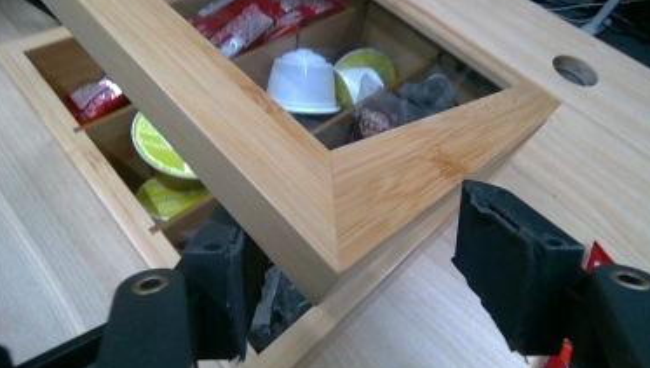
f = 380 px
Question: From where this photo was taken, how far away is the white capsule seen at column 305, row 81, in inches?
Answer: 9.0

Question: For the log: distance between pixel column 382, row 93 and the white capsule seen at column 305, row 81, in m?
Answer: 0.047

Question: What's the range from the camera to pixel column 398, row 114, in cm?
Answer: 20.7

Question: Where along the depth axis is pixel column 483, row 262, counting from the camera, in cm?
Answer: 8.4

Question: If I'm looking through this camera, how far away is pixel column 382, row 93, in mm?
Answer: 215

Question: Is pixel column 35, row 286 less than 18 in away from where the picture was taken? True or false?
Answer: True

